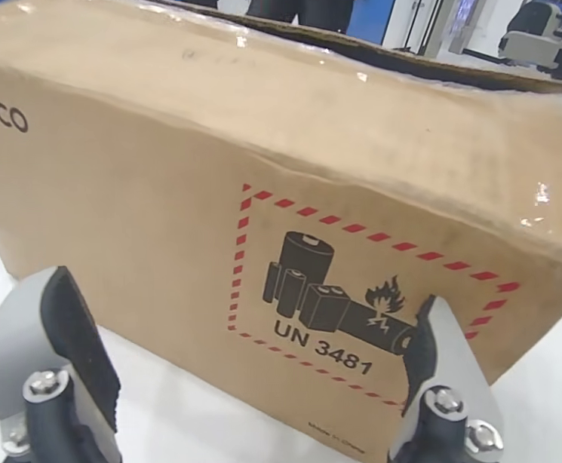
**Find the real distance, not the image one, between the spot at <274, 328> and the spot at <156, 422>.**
A string stretched from the spot at <274, 328> to the spot at <156, 422> would measure 10.4 cm.

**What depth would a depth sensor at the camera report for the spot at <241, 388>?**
The spot at <241, 388> appears at a camera distance of 19.7 cm.

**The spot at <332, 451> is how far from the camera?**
Relative to the camera, the spot at <332, 451> sits at a depth of 19.6 cm.

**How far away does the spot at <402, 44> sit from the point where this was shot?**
From the lens, the spot at <402, 44> is about 506.8 cm away.

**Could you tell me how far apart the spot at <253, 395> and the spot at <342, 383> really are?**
The spot at <253, 395> and the spot at <342, 383> are 6.2 cm apart.

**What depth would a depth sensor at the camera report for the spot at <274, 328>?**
The range from the camera to the spot at <274, 328> is 15.7 cm.

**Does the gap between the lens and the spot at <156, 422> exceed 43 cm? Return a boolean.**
false

